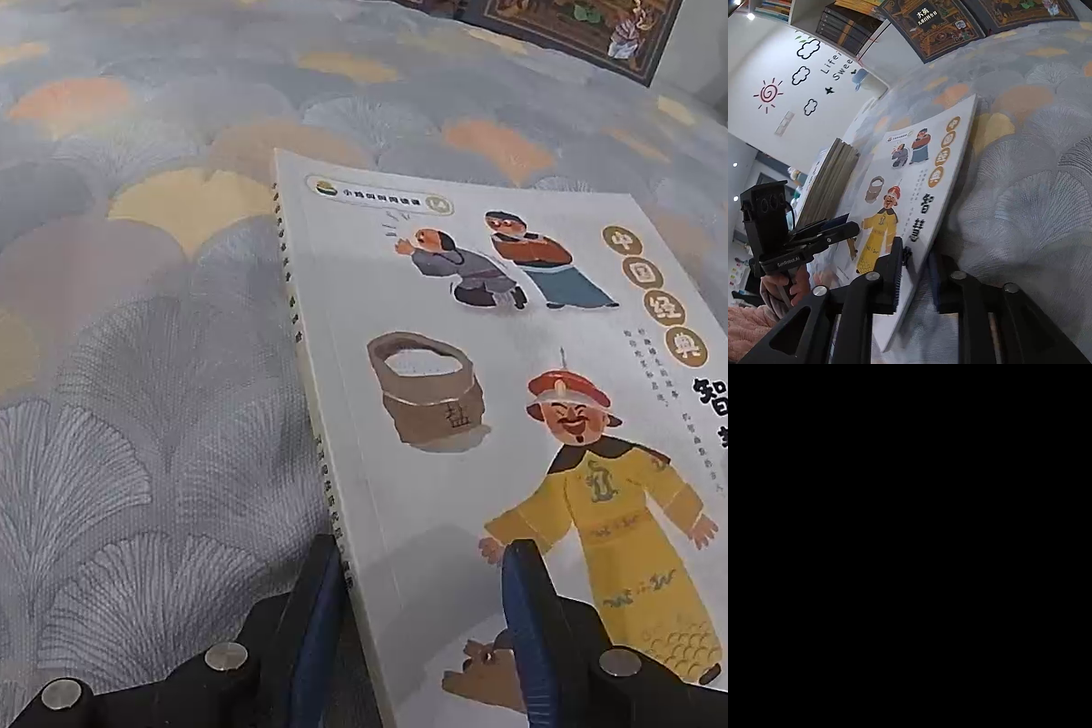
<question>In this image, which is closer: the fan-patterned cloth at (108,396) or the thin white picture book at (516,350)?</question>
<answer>The fan-patterned cloth</answer>
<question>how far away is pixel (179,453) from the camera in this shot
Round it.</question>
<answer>5 inches</answer>
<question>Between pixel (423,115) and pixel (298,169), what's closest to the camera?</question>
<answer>Pixel (298,169)</answer>
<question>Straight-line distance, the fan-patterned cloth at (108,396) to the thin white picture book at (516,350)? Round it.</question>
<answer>5 inches</answer>
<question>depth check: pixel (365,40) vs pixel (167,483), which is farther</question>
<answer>Pixel (365,40)</answer>
